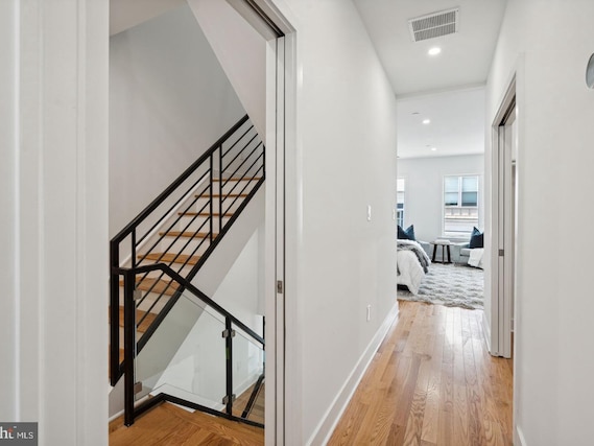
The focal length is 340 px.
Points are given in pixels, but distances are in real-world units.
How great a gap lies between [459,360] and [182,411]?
2178 millimetres

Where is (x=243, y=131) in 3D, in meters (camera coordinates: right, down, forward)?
(-0.76, -1.31, 4.82)

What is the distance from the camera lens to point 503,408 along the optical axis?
6.87ft

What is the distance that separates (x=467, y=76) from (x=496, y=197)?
4.46 feet

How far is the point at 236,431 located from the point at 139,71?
320 centimetres

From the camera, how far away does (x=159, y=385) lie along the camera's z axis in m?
2.27

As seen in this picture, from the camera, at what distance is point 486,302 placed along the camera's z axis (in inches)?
130

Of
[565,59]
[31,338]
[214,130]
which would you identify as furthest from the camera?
[214,130]

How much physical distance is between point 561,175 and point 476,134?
20.0 feet

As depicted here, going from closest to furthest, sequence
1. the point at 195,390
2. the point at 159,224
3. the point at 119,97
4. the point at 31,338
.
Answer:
the point at 31,338
the point at 195,390
the point at 119,97
the point at 159,224

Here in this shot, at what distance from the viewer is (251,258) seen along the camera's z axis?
4.37 meters

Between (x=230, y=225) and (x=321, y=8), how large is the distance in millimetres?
1935

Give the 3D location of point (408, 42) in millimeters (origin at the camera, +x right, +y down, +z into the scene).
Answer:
(919, -1485, 2774)

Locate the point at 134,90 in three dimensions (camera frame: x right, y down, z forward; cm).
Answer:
(-154, -125, 321)

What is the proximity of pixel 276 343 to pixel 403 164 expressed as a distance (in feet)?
28.5

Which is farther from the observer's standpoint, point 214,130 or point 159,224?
point 214,130

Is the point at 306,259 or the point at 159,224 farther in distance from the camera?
the point at 159,224

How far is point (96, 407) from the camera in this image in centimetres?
66

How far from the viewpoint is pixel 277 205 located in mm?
1519

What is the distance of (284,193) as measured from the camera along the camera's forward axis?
4.96ft

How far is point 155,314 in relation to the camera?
2.29 meters

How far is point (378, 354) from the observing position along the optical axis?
9.57 feet

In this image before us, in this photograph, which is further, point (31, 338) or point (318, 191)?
point (318, 191)
